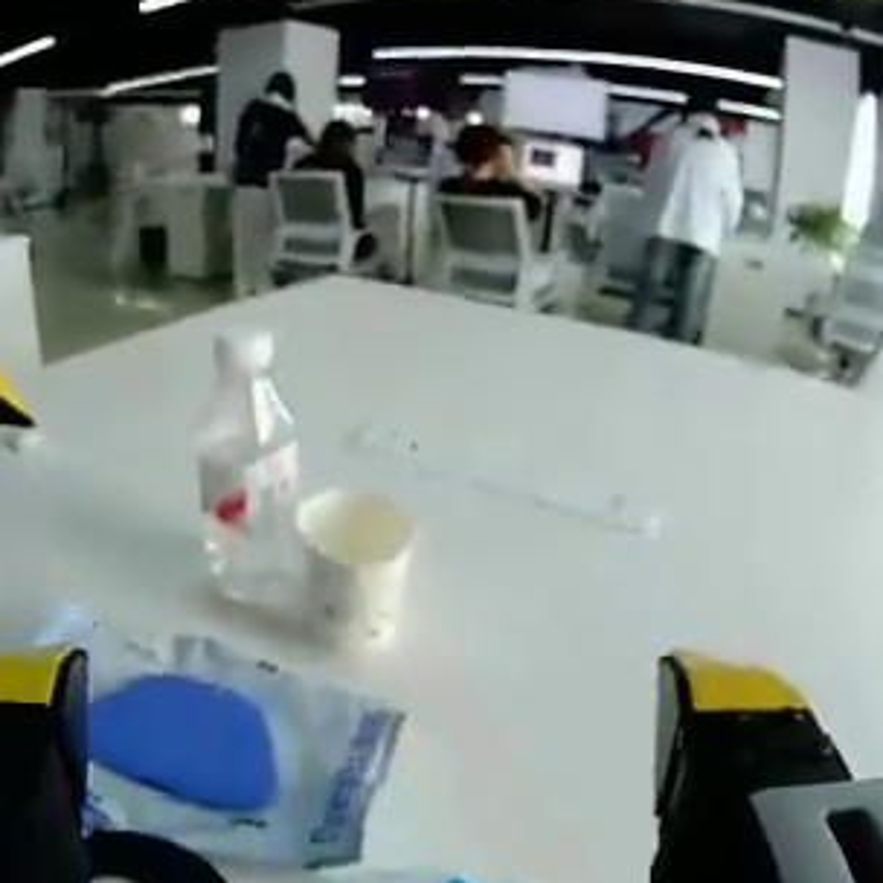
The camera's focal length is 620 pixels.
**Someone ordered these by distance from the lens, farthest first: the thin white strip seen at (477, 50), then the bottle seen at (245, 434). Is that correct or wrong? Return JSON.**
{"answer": "correct"}

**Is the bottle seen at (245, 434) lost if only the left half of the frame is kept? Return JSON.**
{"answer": "no"}

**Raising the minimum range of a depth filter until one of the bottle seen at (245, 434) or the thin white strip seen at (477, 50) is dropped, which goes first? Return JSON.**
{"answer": "the bottle"}

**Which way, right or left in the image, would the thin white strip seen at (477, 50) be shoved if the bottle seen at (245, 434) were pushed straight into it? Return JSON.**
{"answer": "right"}

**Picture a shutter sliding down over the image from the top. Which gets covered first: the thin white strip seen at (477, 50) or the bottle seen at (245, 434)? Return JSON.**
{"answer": "the thin white strip"}

